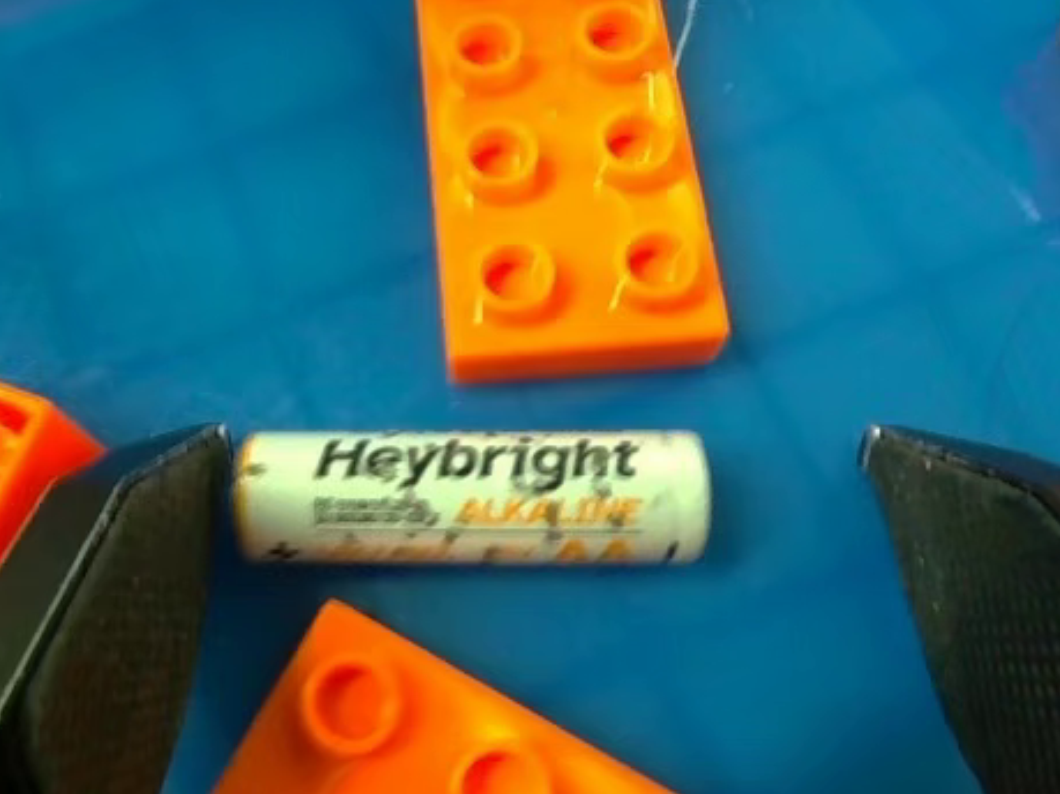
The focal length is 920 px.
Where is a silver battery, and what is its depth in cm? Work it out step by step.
Pixel: (472, 495)
Edges: (234, 497), (710, 497)
Size in the image = 710 - 234 = 476 px
Real size ≈ 5.0 cm
Distance = focal length * real size / size in the image = 920 * 5.0 / 476 = 9.7 cm
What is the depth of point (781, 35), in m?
0.13
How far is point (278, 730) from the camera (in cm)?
8.8
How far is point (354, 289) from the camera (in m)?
0.12
